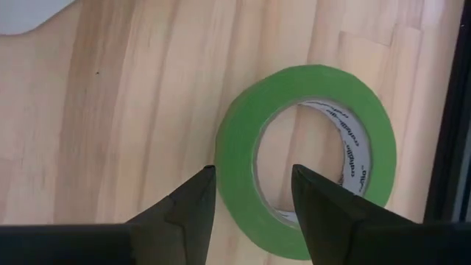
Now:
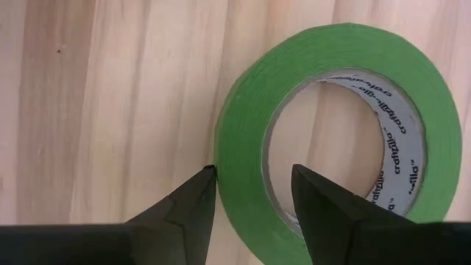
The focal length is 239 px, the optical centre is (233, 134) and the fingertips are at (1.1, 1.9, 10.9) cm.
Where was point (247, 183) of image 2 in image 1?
[242, 178]
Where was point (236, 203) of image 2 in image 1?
[233, 196]
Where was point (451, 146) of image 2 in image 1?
[389, 157]
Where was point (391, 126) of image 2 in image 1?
[349, 140]
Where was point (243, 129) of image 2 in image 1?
[239, 137]
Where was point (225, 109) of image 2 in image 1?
[226, 122]
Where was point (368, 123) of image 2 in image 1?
[332, 137]
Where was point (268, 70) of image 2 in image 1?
[260, 95]
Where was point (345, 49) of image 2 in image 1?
[314, 85]
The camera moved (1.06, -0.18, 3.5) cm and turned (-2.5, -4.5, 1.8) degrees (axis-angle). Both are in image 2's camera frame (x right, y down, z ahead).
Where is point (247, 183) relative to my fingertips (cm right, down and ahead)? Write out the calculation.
In image 1: (242, 178)
Lens distortion: small
With the camera's turn undone = (242, 178) rotated by (2.5, 4.5, -1.8) degrees = (262, 167)
Shift in y = 167 − 183 = -16 px
Pixels from centre = 167 − 134 = 33 px
Depth = (focal length × move down − pixels from centre × move ahead) / shift = (239 × (-0.18) − 33 × 3.5) / (-16) = (-43.02 − 115.5) / (-16) = -158.52 / (-16) = 9.9 cm
Right of the camera = (x − centre x) × depth / focal length = (247 − 233) × 9.9 / 239 = 0.6 cm
Down from the camera = (y − centre y) × depth / focal length = (183 − 134) × 9.9 / 239 = 2.0 cm
From the fingertips = (right, down, depth) − fingertips = (0.6, 2.0, 9.9) − (1.1, 1.9, 10.9) = (-0.5, 0.1, -1.0) cm
Would closing now pinch that exact spot? yes
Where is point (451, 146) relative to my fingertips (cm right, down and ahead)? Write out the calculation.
In image 1: (389, 157)
Lens distortion: small
With the camera's turn undone = (389, 157) rotated by (2.5, 4.5, -1.8) degrees = (417, 142)
Shift in x = 417 − 451 = -34 px
Pixels from centre = 417 − 233 = 184 px
Depth = (focal length × move right − pixels from centre × move ahead) / shift = (239 × 1.06 − 184 × 3.5) / (-34) = (253.34 − 644) / (-34) = -390.66 / (-34) = 11.5 cm
Right of the camera ≈ 10.7 cm
Down from the camera ≈ 0.6 cm
From the fingertips = (right, down, depth) − fingertips = (10.7, 0.6, 11.5) − (1.1, 1.9, 10.9) = (9.6, -1.3, 0.6) cm
Would closing now pinch that exact spot? no
